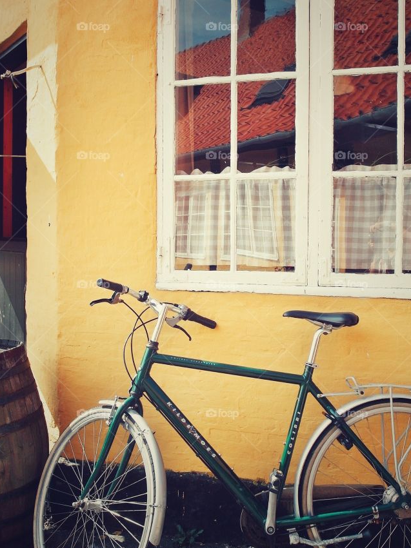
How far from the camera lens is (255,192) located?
305cm

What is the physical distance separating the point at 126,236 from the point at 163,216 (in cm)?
27

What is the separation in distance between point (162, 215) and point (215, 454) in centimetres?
143

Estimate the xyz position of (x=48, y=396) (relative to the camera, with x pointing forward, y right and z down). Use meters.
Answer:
(3.44, -1.05, 0.82)

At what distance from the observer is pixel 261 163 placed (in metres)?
3.09

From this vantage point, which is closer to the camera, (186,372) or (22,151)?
(186,372)

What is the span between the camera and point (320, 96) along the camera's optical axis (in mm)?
2829

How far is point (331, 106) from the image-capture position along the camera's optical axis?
9.27 feet

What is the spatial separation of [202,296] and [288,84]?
4.54 feet

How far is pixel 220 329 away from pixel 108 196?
1098 mm

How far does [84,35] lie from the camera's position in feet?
10.5

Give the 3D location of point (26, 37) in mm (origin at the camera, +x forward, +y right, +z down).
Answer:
(3788, -1375, -1827)

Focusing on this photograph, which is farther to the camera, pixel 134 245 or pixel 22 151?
pixel 22 151

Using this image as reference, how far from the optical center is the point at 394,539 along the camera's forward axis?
2.81 m

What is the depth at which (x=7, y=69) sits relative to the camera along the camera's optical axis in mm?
4579

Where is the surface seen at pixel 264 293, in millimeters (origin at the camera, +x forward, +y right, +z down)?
(2955, 345, 112)

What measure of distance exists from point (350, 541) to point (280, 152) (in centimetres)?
216

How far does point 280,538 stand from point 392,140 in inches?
86.9

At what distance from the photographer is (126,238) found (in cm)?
317

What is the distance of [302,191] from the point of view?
2901 mm
